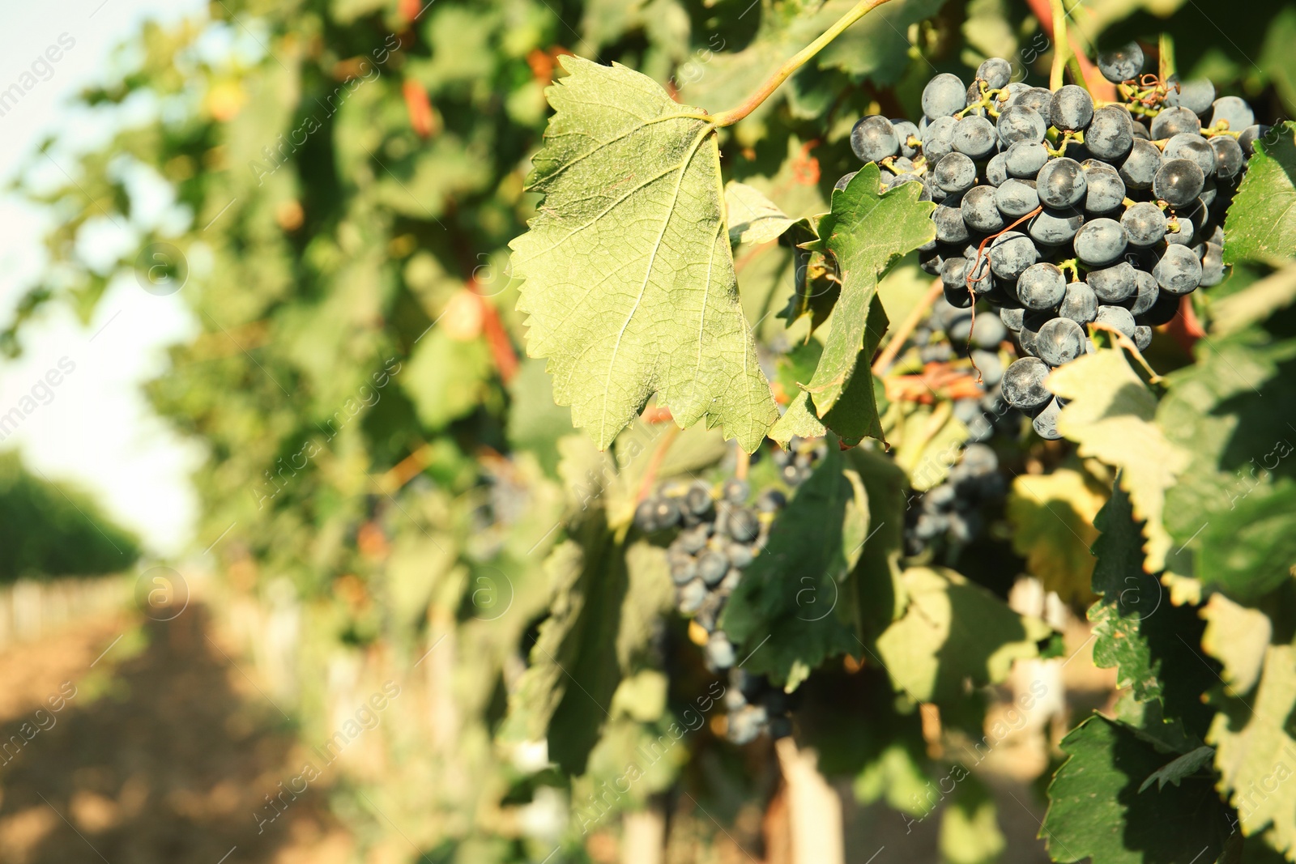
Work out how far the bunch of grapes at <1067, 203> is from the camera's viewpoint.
About 32.6 cm.
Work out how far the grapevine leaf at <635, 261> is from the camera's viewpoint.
About 35.0 cm.
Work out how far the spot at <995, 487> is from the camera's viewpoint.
About 52.4 cm.
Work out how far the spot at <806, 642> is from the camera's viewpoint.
About 45.7 cm.
